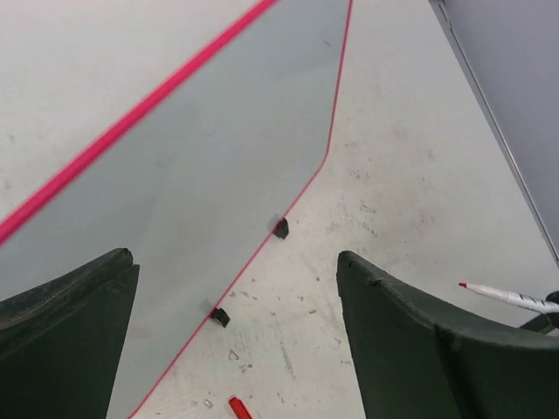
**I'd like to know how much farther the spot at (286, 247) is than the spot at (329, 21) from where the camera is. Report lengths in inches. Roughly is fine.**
About 6 inches further away.

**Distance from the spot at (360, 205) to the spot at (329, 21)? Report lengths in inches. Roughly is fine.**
Estimated: 12 inches.

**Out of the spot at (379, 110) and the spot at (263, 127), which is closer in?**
The spot at (263, 127) is the nearer one.

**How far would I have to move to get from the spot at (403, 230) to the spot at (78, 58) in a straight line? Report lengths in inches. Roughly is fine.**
Approximately 21 inches.

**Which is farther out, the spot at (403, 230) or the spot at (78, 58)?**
The spot at (403, 230) is further away.

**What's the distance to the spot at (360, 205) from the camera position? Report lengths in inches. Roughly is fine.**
Approximately 23 inches.

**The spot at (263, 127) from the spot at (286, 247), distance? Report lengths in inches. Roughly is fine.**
It comes to 9 inches.

